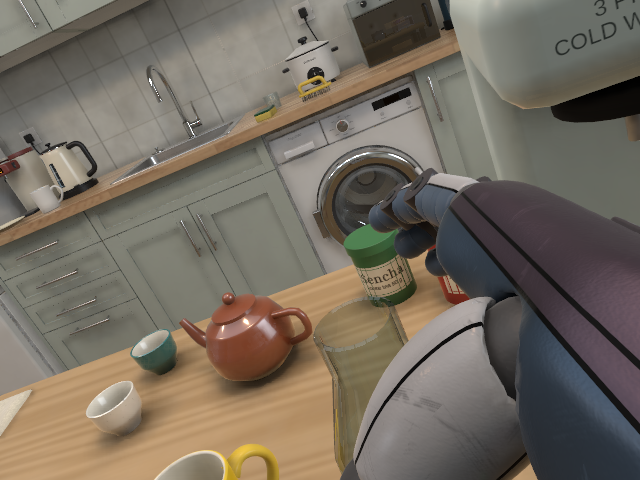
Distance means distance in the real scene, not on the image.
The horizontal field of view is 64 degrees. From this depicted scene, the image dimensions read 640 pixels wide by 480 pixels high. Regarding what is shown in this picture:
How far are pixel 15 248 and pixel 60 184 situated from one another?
32.5 cm

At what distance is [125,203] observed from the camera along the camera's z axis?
2.030 meters

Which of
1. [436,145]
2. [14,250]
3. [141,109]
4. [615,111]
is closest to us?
[615,111]

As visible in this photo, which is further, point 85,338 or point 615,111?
point 85,338

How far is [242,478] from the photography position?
0.526 metres

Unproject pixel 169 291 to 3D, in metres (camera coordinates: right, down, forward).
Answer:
(-0.648, 0.222, 2.185)

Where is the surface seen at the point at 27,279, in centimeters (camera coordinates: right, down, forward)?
(-124.1, 16.8, 215.4)

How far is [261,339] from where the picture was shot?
0.638 meters

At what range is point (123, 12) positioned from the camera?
2267 millimetres

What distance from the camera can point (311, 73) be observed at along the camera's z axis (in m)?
2.092

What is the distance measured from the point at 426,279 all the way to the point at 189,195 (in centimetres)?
146.4

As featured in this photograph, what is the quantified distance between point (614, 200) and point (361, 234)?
0.405 metres

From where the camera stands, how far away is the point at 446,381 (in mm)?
74

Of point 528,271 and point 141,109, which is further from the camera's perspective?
point 141,109

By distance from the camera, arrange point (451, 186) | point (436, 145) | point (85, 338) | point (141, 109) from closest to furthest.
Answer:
point (451, 186) → point (436, 145) → point (85, 338) → point (141, 109)

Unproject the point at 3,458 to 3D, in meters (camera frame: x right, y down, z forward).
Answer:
(-0.473, 0.327, 0.759)

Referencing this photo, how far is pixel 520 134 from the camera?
318mm

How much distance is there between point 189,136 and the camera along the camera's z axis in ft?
7.910

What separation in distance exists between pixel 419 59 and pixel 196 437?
153.1 cm

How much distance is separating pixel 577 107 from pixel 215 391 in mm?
593

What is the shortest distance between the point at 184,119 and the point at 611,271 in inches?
97.82

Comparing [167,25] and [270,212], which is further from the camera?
[167,25]

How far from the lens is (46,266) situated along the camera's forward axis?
213.0cm
